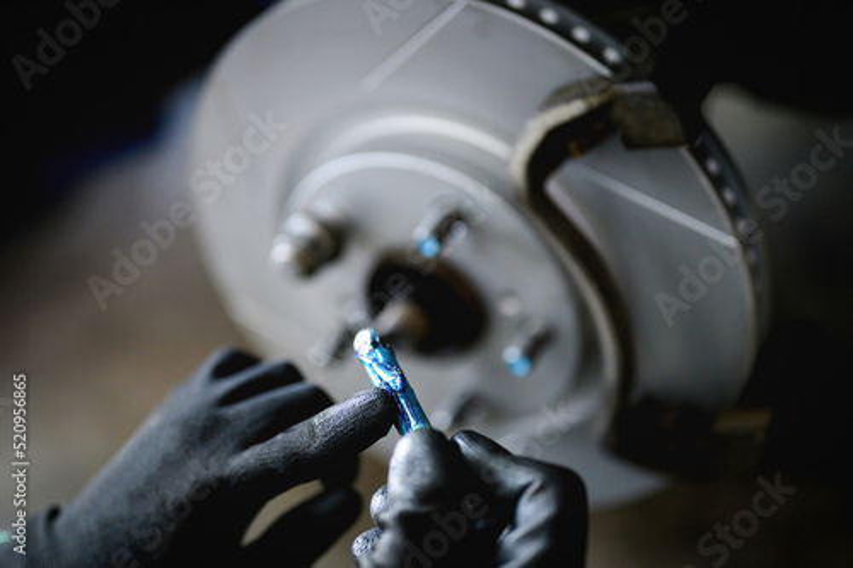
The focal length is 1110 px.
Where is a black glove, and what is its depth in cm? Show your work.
Location: (473, 509)
Opposite edges: (371, 504), (586, 512)
Apparent size = sqrt((586 - 371)**2 + (512 - 504)**2) = 215 px
True size ~ 8.7 cm
Distance from the camera = focal length * true size / apparent size = 1110 * 8.7 / 215 = 44.9 cm
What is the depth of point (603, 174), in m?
0.55
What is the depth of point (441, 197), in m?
0.58
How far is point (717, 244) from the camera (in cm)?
53.8
